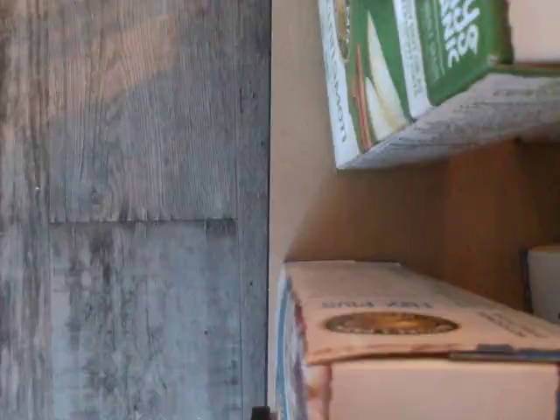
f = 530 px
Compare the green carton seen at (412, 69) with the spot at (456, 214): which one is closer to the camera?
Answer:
the green carton seen at (412, 69)
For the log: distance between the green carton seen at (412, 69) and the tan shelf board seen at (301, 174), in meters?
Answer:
0.165 meters
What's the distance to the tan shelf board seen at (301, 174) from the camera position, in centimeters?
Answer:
30.0 centimeters
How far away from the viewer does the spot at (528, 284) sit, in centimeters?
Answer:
29.6 centimeters
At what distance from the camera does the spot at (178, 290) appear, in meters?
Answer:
0.377 meters
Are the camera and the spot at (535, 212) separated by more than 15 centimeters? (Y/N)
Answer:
Y
